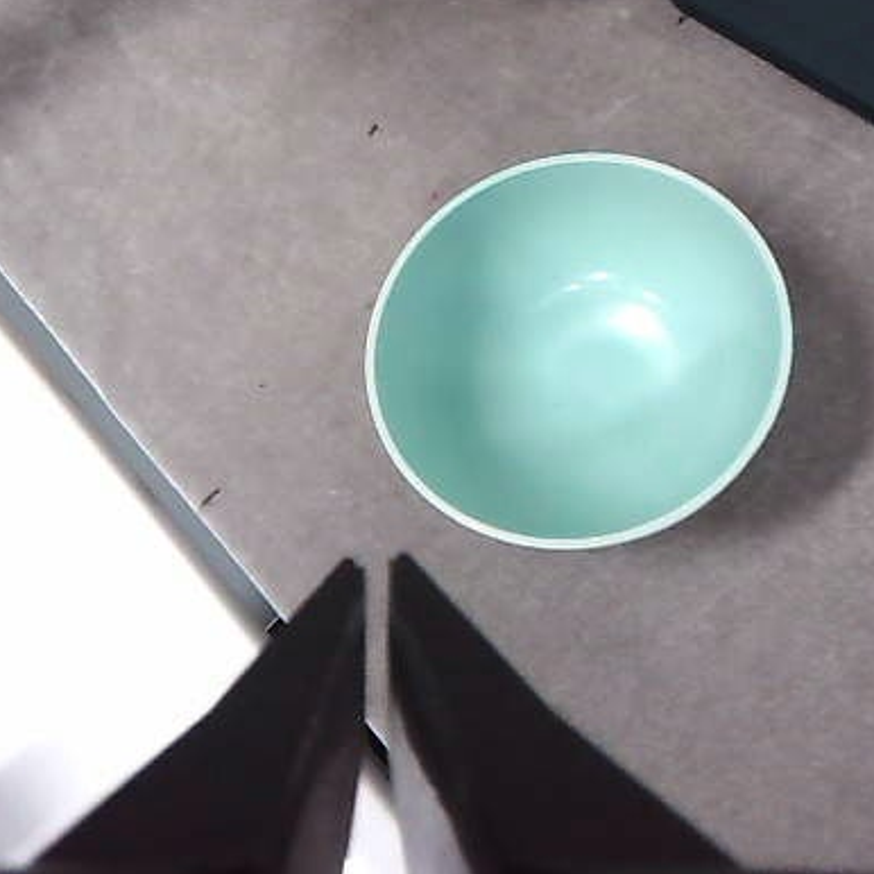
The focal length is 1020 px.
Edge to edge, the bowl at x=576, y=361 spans 12.6 cm.
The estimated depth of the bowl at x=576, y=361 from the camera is 34.2 cm.
